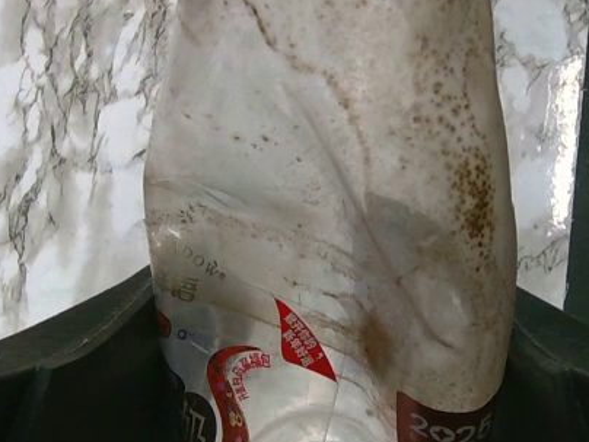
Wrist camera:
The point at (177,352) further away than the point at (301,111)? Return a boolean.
True
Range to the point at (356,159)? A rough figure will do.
0.06 meters.
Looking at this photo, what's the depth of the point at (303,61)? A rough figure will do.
0.06 meters.
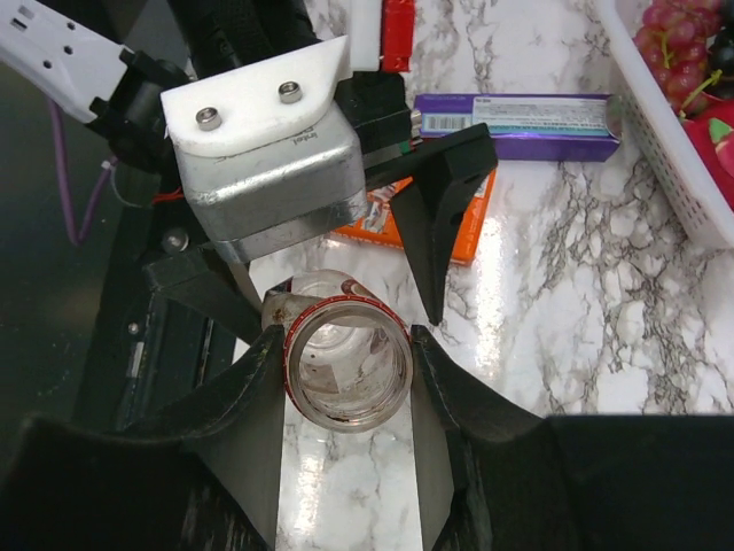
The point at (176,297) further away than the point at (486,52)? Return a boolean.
False
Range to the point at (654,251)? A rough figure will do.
0.41 meters.
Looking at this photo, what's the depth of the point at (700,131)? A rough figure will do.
0.35 meters.
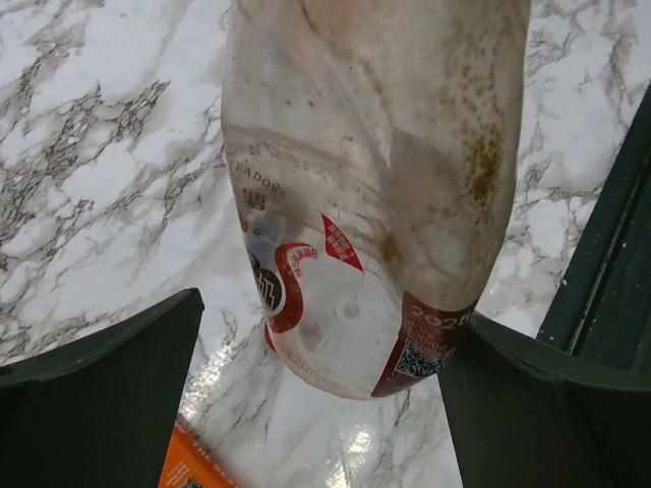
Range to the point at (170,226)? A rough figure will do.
0.31 meters.
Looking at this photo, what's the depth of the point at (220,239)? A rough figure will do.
0.31 meters.
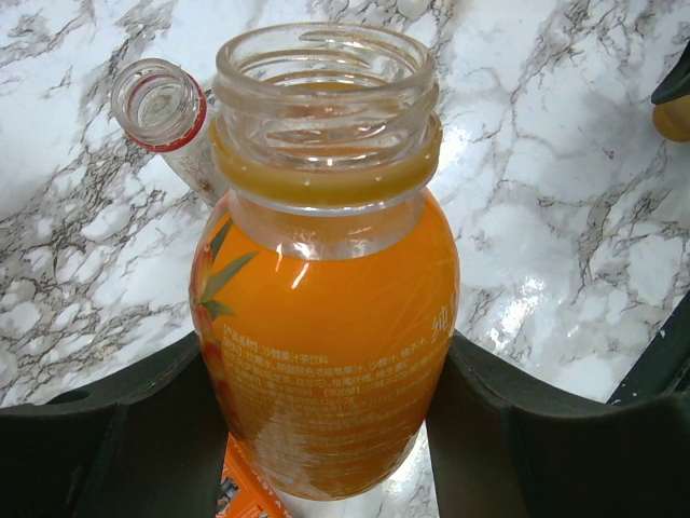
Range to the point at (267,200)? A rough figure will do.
0.06 meters.
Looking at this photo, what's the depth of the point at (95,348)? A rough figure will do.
0.31 meters.
